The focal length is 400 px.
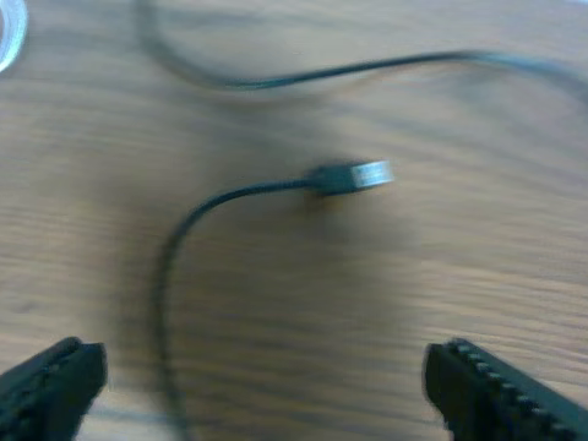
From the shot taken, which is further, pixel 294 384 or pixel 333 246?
pixel 333 246

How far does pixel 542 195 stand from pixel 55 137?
266 millimetres

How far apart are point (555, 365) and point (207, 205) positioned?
185 millimetres

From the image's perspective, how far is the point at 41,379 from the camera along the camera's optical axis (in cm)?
7.2

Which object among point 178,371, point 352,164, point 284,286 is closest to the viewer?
point 178,371

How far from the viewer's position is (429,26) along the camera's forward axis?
26.3cm

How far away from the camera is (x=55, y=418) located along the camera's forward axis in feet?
0.261

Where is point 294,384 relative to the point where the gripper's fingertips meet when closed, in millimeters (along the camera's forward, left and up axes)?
(81, -7, -38)

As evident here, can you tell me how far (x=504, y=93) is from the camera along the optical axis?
0.251 meters

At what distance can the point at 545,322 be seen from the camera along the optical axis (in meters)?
0.203

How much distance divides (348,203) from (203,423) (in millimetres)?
124

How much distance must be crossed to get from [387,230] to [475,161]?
0.071 meters

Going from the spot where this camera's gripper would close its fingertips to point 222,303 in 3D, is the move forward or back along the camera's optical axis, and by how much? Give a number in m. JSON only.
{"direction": "forward", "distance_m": 0.088}

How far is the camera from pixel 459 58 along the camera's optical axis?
257 millimetres

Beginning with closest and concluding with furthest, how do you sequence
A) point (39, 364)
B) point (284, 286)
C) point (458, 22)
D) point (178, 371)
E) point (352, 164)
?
point (39, 364), point (178, 371), point (284, 286), point (352, 164), point (458, 22)

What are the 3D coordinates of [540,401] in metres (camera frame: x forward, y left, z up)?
(0.068, -0.041, -0.030)

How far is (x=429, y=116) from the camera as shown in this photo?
9.35 inches

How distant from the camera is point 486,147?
0.773ft

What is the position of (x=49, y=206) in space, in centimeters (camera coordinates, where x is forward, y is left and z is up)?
(18.7, 12.0, 0.7)

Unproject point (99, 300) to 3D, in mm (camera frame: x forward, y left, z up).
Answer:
(175, 89, -37)

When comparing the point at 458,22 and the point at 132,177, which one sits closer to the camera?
the point at 132,177

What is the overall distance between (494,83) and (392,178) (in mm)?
99

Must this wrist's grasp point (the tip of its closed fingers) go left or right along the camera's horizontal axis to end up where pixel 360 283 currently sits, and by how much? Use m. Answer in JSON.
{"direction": "right", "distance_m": 0.039}

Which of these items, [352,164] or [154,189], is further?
[352,164]

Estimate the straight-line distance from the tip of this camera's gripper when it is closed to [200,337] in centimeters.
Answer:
9.1

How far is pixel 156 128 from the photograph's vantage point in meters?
0.210

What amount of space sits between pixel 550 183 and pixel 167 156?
0.214 meters
